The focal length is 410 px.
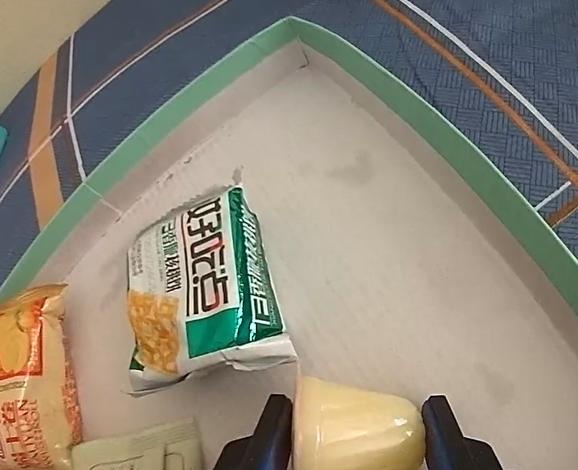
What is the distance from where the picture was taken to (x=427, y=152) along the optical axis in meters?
0.140

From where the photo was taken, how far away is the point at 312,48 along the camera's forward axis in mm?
171

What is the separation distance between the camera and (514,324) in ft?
0.381

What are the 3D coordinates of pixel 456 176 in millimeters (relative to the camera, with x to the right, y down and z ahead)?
(56, -22, 131)

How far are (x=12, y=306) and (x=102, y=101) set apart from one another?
0.142m

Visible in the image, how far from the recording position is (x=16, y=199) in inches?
9.95

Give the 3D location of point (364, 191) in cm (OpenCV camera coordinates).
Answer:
(2.8, -1.7, 15.3)

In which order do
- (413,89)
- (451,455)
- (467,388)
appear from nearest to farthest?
(451,455) → (467,388) → (413,89)

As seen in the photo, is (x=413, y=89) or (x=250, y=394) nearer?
(x=250, y=394)

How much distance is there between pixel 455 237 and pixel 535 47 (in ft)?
0.354

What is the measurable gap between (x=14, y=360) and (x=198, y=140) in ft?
0.445

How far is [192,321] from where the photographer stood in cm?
12.6

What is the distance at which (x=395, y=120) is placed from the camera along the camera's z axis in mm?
148

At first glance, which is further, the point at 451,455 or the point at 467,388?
the point at 467,388

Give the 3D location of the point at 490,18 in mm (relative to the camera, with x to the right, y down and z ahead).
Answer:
(93, -113, 166)

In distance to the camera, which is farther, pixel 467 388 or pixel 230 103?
pixel 230 103

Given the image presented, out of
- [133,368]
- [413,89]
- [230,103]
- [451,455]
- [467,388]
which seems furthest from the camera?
[230,103]

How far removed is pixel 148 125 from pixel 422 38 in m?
0.132

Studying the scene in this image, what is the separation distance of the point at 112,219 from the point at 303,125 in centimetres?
10.7

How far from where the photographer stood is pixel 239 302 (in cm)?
12.4

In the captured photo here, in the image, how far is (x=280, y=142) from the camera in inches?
6.92

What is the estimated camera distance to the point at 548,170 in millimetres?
130

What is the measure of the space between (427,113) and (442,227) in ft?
0.133
